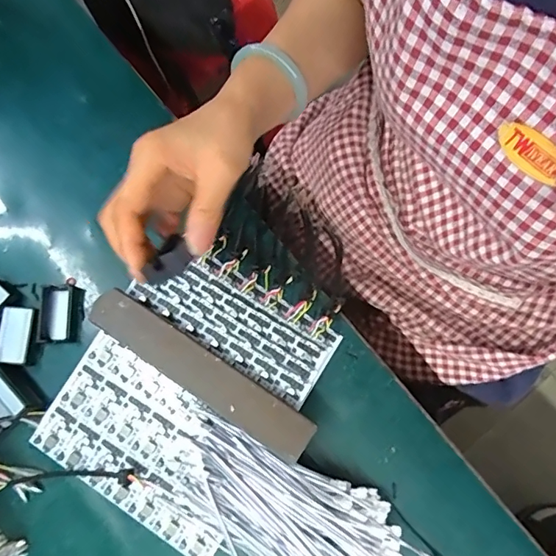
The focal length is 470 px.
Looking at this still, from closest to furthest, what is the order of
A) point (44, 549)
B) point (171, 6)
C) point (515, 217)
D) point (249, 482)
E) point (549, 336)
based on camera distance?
point (515, 217) < point (249, 482) < point (44, 549) < point (549, 336) < point (171, 6)

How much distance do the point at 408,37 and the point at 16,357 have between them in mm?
396

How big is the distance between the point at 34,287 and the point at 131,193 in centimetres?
20.5

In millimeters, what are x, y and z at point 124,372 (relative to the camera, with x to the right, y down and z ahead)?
(-128, 79, 391)

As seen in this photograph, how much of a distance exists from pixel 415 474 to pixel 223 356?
185 millimetres

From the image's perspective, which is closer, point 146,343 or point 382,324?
point 146,343

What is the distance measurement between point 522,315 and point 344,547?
273mm

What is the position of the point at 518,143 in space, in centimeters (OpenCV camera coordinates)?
(12.5, -7.0, 24.4)

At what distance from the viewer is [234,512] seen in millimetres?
351

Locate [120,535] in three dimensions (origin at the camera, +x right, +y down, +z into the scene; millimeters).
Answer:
(-132, 216, 393)

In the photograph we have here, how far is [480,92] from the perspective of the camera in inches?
10.02

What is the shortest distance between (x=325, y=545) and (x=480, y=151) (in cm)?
29.8

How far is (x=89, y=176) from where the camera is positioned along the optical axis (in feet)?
1.51

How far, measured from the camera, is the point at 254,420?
13.79 inches

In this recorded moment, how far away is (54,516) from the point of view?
0.40m

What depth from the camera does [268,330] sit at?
1.320 feet

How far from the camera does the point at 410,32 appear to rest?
0.836ft

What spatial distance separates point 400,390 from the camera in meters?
0.40

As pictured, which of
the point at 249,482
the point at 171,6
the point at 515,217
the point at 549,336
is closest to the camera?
the point at 515,217

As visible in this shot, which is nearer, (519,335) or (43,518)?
(43,518)

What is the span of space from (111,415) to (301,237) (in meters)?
0.28

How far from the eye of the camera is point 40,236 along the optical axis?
44.7 centimetres

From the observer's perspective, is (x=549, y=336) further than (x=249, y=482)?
Yes
